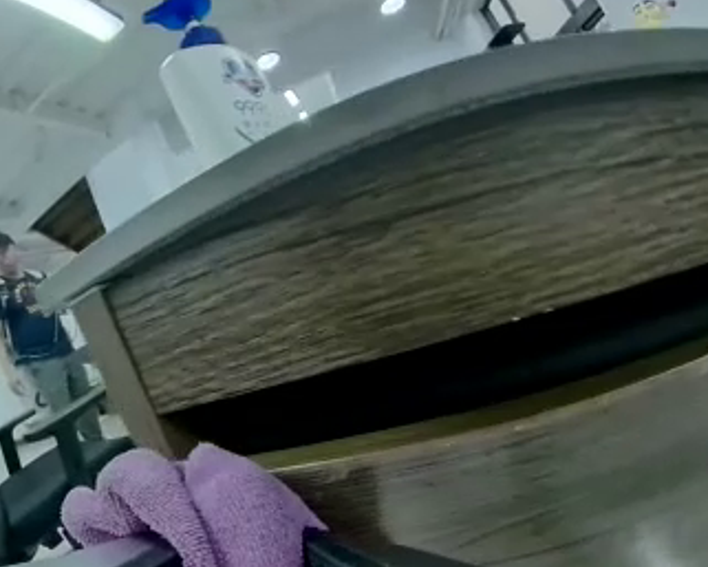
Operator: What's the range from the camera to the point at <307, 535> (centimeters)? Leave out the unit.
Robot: 8.3
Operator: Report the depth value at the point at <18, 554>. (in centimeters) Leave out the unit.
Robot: 33.4
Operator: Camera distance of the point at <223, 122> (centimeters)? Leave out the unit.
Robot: 17.6
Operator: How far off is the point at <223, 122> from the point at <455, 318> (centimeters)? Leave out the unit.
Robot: 16.2
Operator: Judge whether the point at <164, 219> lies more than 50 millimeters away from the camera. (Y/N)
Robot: Y
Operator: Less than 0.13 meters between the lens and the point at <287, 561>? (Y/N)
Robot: Y
